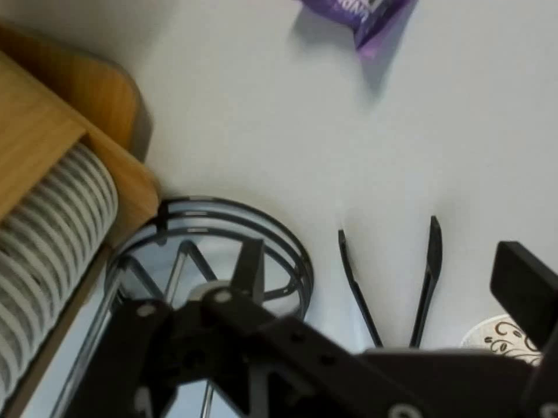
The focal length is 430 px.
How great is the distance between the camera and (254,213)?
12.47 inches

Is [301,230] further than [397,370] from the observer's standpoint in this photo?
Yes

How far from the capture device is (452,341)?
1.285 ft

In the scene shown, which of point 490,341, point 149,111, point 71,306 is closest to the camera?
point 71,306

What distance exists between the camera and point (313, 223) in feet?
1.06

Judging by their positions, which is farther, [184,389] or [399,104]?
[184,389]

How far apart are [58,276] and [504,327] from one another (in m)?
0.36

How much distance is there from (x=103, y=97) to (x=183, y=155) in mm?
60

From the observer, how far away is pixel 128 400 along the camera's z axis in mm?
81

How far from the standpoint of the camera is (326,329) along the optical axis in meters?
0.39

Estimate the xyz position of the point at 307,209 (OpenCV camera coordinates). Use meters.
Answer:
(0.021, 0.000, 0.316)

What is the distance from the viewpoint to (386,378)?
7.7 cm

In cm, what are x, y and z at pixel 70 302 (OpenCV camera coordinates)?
(-11.7, 5.3, 24.5)

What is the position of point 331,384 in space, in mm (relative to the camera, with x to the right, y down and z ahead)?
(9, 32, 77)

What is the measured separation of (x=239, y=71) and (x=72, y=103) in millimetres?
106

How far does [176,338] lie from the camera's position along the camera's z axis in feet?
0.36

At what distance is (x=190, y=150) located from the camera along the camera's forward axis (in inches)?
11.49

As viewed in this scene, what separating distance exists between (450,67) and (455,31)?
0.066 ft

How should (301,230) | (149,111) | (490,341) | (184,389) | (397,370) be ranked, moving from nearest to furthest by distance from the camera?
(397,370)
(149,111)
(301,230)
(490,341)
(184,389)

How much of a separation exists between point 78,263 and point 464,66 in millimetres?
245

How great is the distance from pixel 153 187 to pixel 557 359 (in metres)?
0.23

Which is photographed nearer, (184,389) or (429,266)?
(429,266)

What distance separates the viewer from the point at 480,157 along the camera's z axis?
285 millimetres
